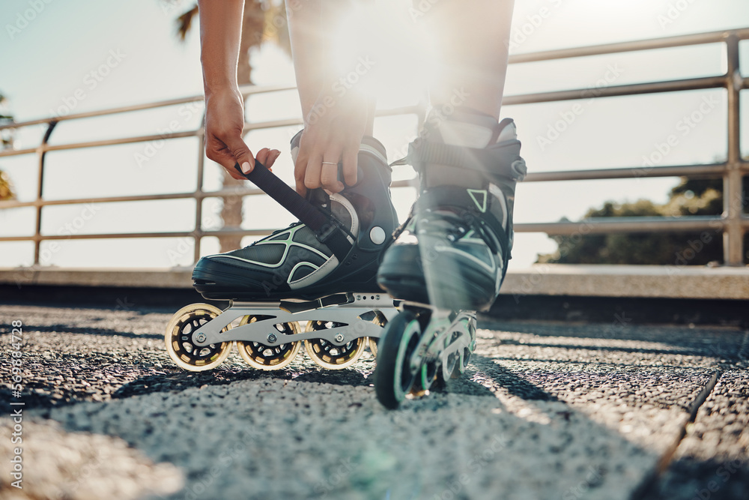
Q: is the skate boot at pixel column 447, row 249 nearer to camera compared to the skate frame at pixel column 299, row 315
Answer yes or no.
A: yes
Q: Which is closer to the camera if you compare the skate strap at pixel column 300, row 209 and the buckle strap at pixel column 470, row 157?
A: the buckle strap
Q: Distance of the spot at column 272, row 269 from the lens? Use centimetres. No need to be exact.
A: approx. 69 cm
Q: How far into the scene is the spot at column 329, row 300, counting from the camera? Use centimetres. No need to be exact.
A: approx. 72 cm
